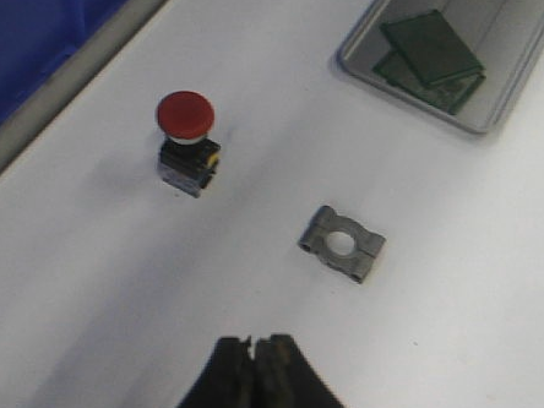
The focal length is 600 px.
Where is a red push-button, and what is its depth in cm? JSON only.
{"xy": [186, 132], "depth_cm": 39.1}
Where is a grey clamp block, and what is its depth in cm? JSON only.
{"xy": [343, 244], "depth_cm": 44.1}
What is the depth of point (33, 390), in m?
0.385
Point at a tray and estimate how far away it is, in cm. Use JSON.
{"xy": [502, 15], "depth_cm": 56.3}
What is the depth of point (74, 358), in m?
0.395
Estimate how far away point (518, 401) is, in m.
0.399
